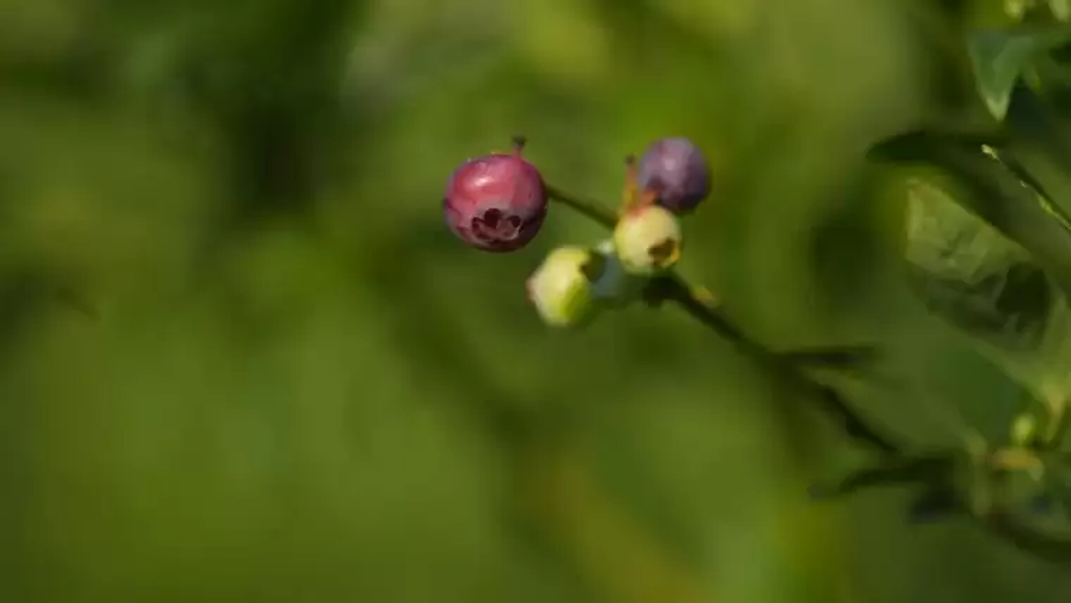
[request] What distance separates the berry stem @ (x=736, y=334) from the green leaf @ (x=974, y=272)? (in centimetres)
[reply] Close to 2.7 cm.
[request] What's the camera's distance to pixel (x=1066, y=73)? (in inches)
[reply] 7.9 in from the camera.
